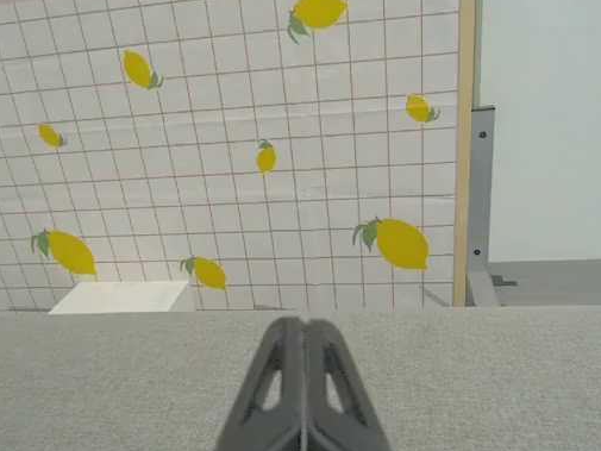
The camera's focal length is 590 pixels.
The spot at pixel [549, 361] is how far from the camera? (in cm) 37.0 cm.
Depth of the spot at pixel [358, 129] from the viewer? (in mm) I'd estimate 885 mm.
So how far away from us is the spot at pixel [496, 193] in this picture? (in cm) Approximately 106.2 cm.
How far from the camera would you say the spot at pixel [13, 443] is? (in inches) Maybe 13.1 in.
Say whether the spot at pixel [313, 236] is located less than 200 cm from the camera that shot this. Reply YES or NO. YES.
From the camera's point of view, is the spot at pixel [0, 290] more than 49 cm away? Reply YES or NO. YES.
